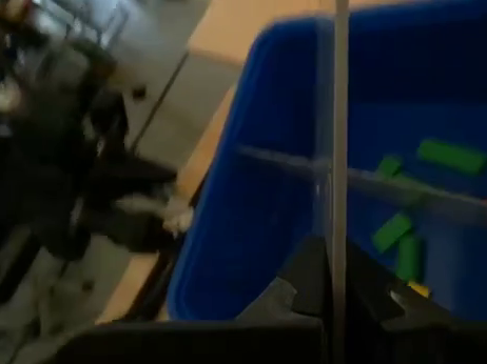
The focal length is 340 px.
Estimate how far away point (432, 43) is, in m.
0.42
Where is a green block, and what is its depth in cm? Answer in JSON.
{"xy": [465, 159], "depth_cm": 47.5}
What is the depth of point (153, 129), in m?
2.55
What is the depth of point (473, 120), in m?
0.49
